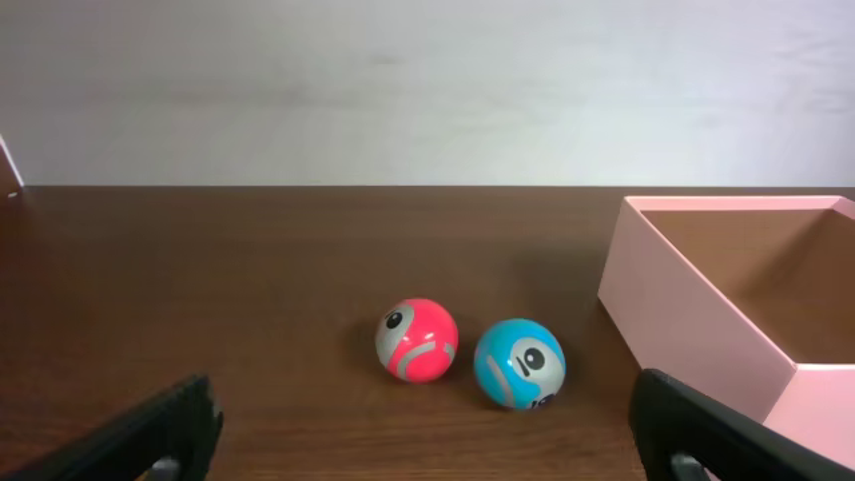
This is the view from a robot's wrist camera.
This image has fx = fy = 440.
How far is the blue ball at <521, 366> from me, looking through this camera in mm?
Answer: 266 millimetres
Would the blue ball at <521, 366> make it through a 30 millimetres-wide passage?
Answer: no
